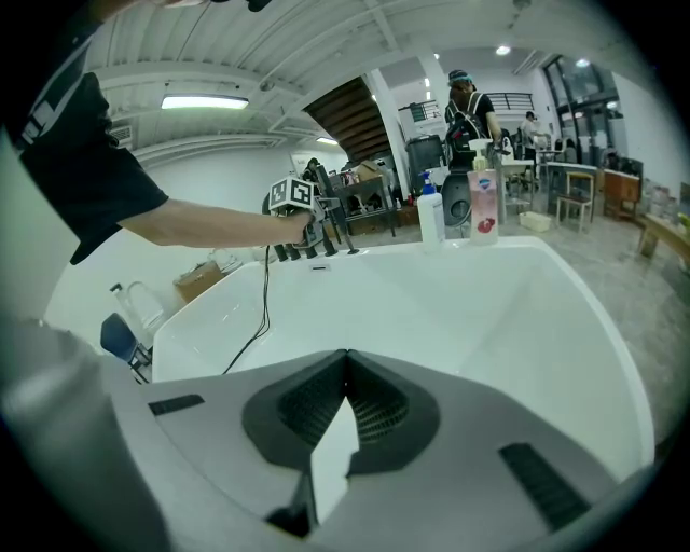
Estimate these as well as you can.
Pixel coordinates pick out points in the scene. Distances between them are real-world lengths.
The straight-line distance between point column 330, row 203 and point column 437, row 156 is 8 feet.
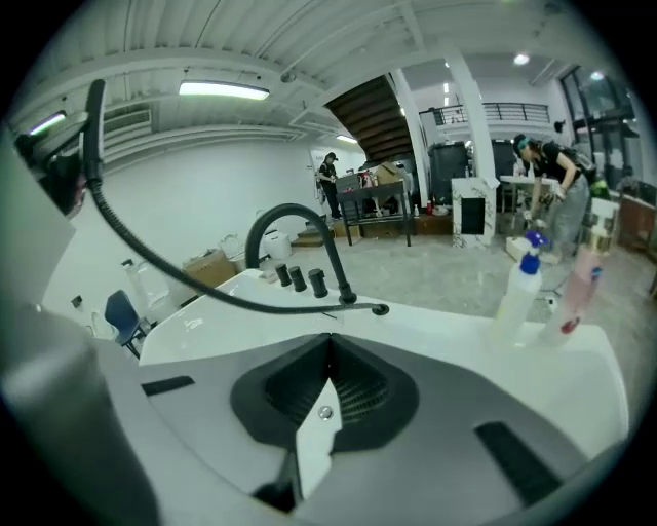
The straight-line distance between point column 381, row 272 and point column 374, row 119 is 11 feet.
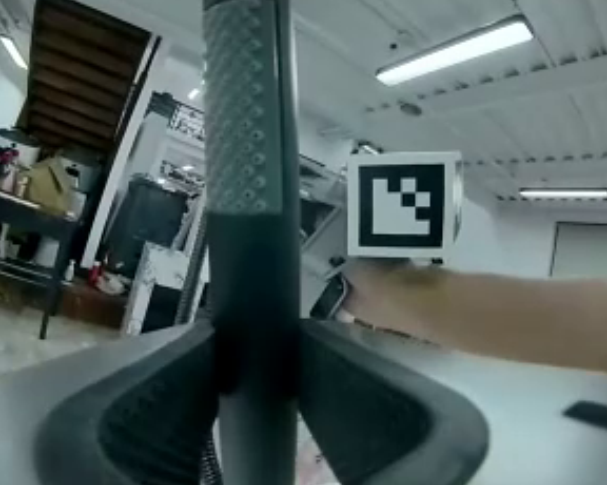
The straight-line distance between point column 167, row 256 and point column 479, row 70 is 9 feet.
